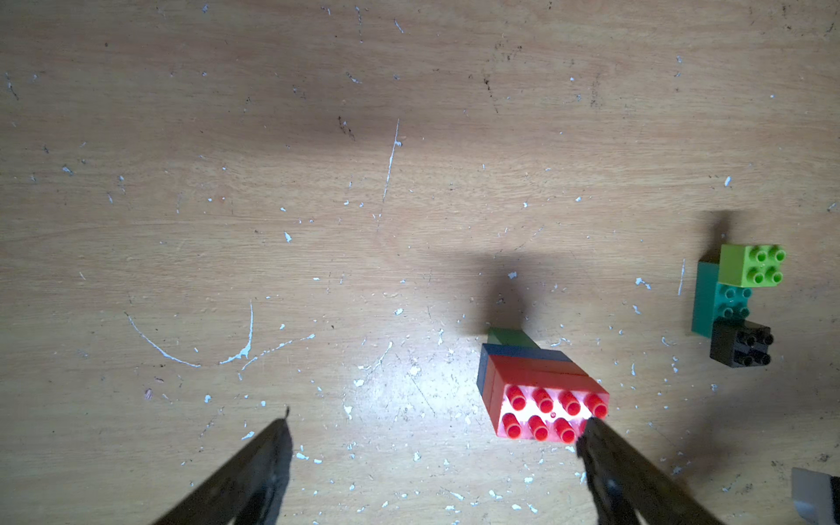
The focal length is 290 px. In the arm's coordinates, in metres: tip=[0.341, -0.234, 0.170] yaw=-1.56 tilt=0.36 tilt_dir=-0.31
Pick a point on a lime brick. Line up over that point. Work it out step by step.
Lime brick: at (750, 265)
Spot straight below the gripper: (407, 304)
Error right in the picture ≈ 0.266 m
Error up in the picture ≈ 0.034 m
Picture right, in the arm's axes = (cos(yaw), sin(yaw)) = (cos(-1.56), sin(-1.56)) = (0.011, -1.000)
Picture up, in the arm's axes = (-sin(yaw), cos(yaw)) = (1.000, 0.011)
Move = error right × picture right + error up × picture up = 0.266 × (0.011, -1.000) + 0.034 × (1.000, 0.011) = (0.037, -0.266) m
Target = tip + move = (0.341, -0.234) + (0.037, -0.266) = (0.378, -0.500) m
Length of the move = √(0.037² + (-0.266)²) = 0.269 m
Lined up to begin with (within 0.02 m)? 0.269 ≥ 0.02, so no
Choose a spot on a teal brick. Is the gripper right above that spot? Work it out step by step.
Teal brick: at (722, 301)
Spot straight below the gripper: (407, 304)
Error right in the picture ≈ 0.269 m
Error up in the picture ≈ 0.002 m
Picture right, in the arm's axes = (cos(yaw), sin(yaw)) = (cos(-1.56), sin(-1.56)) = (0.011, -1.000)
Picture up, in the arm's axes = (-sin(yaw), cos(yaw)) = (1.000, 0.011)
Move = error right × picture right + error up × picture up = 0.269 × (0.011, -1.000) + 0.002 × (1.000, 0.011) = (0.005, -0.269) m
Target = tip + move = (0.341, -0.234) + (0.005, -0.269) = (0.346, -0.503) m
Length of the move = √(0.005² + (-0.269)²) = 0.269 m
Lined up (within 0.02 m)? 0.269 ≥ 0.02, so no
